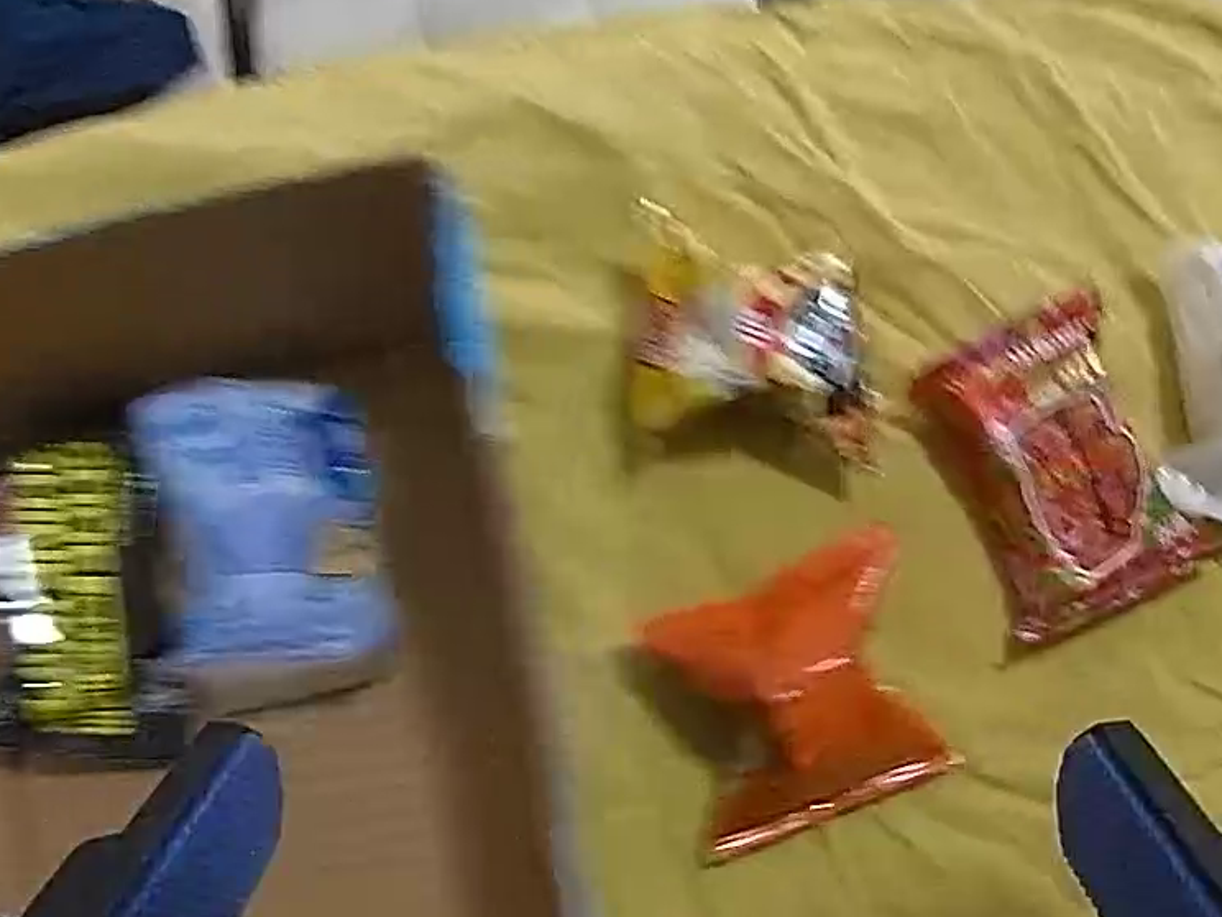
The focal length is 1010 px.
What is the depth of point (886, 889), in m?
0.290
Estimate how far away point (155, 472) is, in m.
0.272
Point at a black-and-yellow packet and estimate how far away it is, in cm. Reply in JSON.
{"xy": [59, 592], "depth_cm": 28.3}
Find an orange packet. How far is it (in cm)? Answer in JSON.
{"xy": [799, 699], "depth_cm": 30.1}
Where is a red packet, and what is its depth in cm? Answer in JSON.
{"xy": [1061, 460], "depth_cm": 32.3}
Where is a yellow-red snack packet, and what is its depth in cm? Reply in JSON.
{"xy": [749, 345], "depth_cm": 32.7}
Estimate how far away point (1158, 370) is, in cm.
33.8
